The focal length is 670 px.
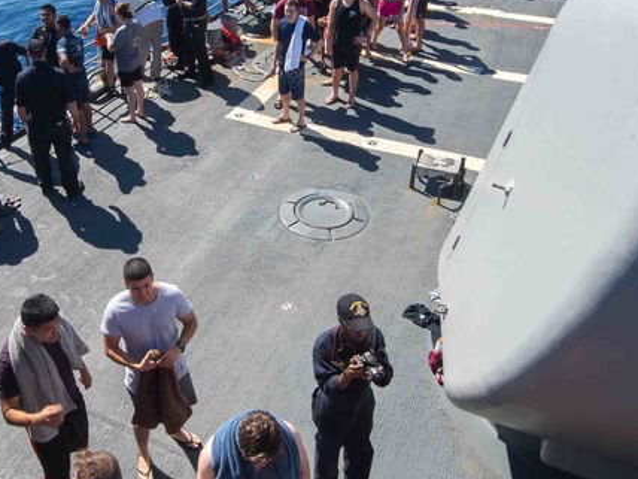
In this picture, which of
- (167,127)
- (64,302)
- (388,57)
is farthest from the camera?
(388,57)

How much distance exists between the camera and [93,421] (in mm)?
5609

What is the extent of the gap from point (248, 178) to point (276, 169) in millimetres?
445

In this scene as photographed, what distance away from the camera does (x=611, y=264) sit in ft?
10.3

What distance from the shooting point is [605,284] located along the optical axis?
3178mm

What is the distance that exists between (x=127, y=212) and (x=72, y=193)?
0.81 meters

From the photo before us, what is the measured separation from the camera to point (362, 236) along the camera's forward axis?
7912 mm

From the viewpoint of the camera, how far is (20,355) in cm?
415

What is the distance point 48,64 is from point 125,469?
4796 millimetres

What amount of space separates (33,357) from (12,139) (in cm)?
627

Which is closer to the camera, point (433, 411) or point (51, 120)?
point (433, 411)

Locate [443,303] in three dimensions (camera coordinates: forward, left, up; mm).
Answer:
(6193, -1068, -532)

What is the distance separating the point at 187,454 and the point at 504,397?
2.81 metres

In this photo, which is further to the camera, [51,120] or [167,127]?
[167,127]

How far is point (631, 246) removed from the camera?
10.1 feet

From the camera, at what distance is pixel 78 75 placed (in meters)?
8.83

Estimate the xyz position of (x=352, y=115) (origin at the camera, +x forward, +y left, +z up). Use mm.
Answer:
(10449, -488, 1976)

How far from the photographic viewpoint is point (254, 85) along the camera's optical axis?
1134 cm

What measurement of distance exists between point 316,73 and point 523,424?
8.48 m

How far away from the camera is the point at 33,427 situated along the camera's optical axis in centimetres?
427

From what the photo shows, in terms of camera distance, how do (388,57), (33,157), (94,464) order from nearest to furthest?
(94,464)
(33,157)
(388,57)

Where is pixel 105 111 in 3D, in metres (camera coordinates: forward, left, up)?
(10.52, 3.54, 2.13)
